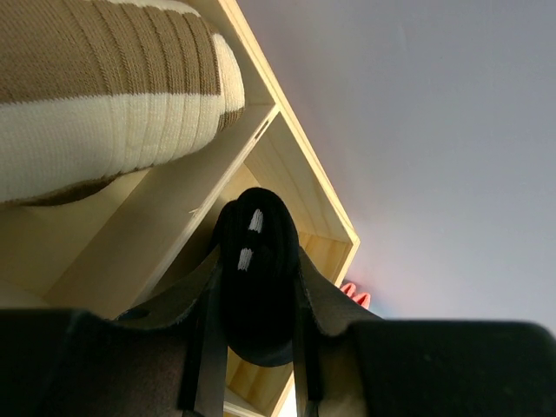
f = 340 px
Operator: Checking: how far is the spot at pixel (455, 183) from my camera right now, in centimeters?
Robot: 14.7
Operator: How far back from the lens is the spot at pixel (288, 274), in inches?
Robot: 4.8
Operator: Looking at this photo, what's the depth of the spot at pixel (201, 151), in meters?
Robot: 0.133
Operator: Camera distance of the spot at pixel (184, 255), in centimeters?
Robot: 16.7
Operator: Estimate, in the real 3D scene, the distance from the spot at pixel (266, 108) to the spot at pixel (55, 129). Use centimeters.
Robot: 7.9
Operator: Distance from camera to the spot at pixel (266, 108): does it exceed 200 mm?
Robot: Nope
